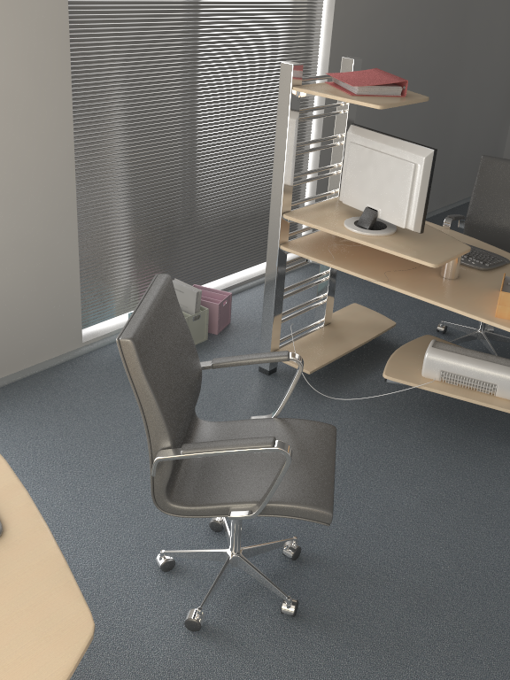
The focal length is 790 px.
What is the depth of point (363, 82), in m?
3.487
